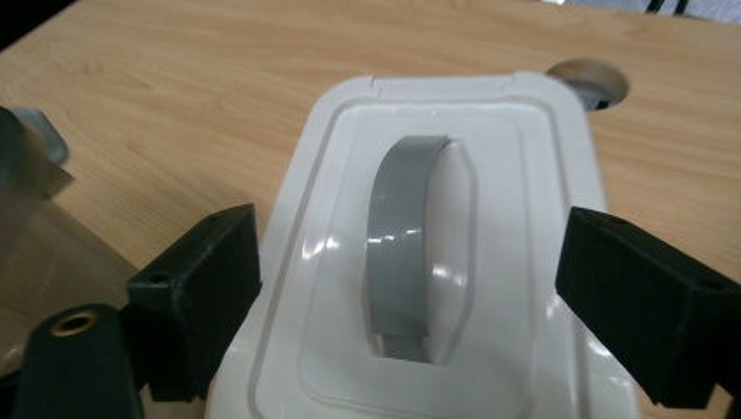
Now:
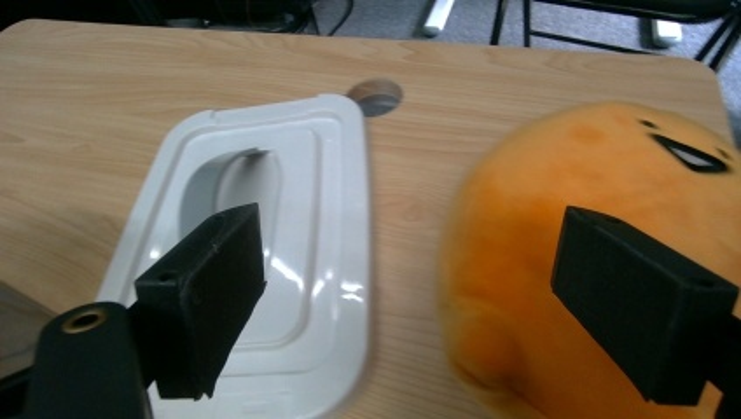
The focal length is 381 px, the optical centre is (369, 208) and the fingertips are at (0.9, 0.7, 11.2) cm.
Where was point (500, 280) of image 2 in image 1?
out of view
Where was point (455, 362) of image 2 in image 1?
out of view
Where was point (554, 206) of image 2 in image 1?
out of view
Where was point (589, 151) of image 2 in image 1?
out of view
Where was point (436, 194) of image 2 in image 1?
[705, 238]
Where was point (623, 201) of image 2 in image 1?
out of view
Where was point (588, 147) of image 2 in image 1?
out of view
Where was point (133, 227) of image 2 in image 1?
[281, 215]
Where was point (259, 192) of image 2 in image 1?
[445, 194]
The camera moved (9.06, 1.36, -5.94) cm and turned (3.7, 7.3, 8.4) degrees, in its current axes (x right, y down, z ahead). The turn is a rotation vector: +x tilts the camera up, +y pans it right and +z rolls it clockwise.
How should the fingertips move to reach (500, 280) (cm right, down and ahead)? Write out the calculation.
Same point in image 1: out of view, so can't triangulate
Depth by eye ≈ 12.4 cm
Right of the camera = (x - centre x) * depth / focal length = (500 - 369) * 12.4 / 381 = 4.3 cm
Down from the camera = (y - centre y) * depth / focal length = (280 - 208) * 12.4 / 381 = 2.3 cm
Offset = (right, down, depth) - fingertips = (4.3, 2.3, 12.4) - (0.9, 0.7, 11.2) = (3.4, 1.6, 1.2) cm
Between the fingers? no
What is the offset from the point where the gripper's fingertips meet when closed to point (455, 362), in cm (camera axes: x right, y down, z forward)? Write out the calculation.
Same point in image 1: out of view, so can't triangulate
Depth by eye ≈ 11.9 cm
Right of the camera = (x - centre x) * depth / focal length = (455 - 369) * 11.9 / 381 = 2.7 cm
Down from the camera = (y - centre y) * depth / focal length = (362 - 208) * 11.9 / 381 = 4.8 cm
Offset = (right, down, depth) - fingertips = (2.7, 4.8, 11.9) - (0.9, 0.7, 11.2) = (1.8, 4.1, 0.7) cm
Between the fingers? no
